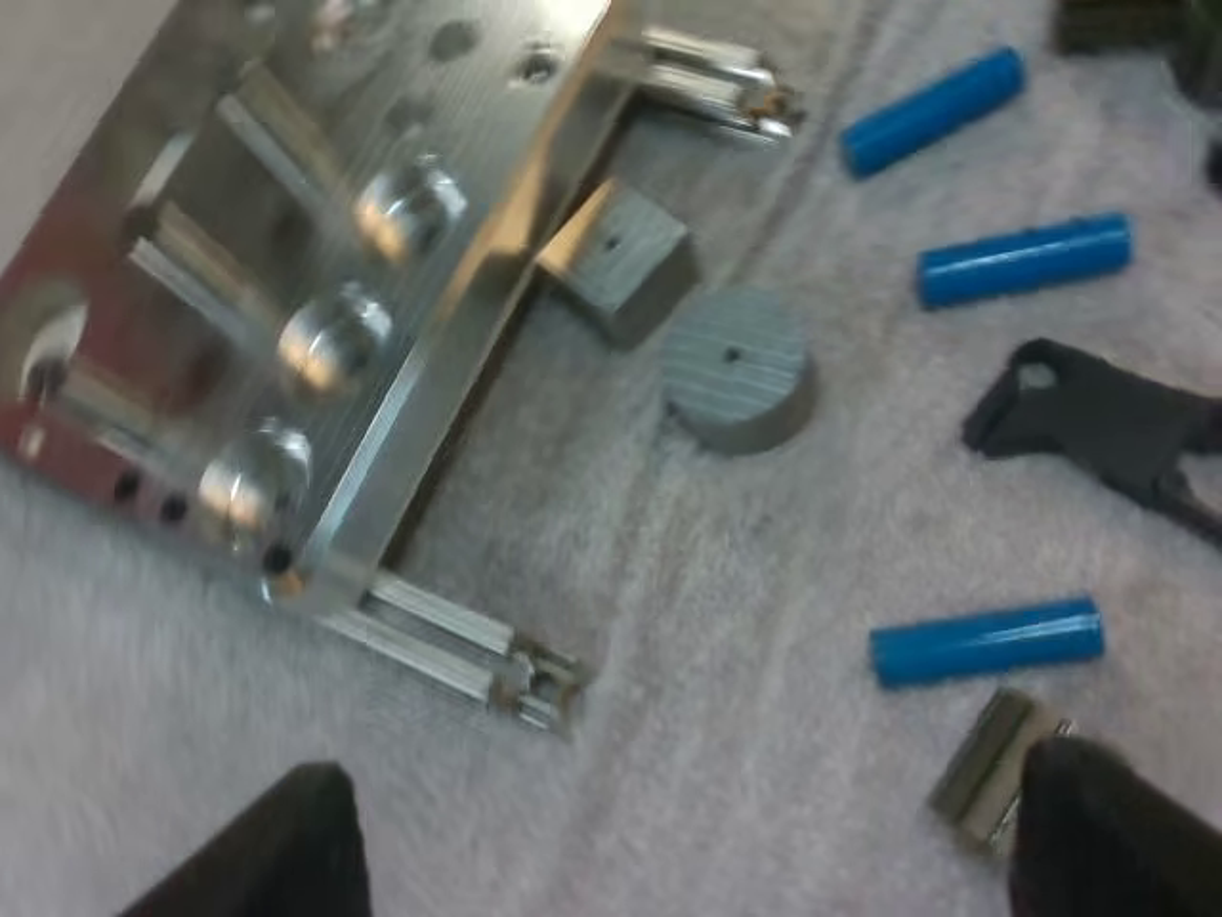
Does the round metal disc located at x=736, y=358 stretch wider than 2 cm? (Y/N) Y
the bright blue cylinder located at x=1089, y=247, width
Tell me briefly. Somewhere near 1.9 cm.
